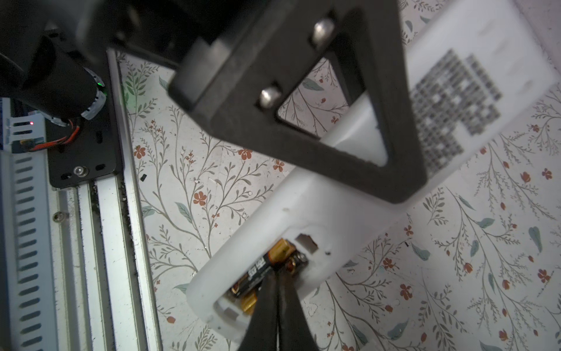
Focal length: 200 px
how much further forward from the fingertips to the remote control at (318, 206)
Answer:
0.7 cm from the fingertips.
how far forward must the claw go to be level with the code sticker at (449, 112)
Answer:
1.2 cm in the pointing direction.
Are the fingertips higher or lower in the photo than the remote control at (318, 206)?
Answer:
The fingertips are lower in the photo.
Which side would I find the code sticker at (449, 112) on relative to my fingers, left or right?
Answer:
Right.
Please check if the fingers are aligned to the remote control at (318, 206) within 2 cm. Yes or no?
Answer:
no
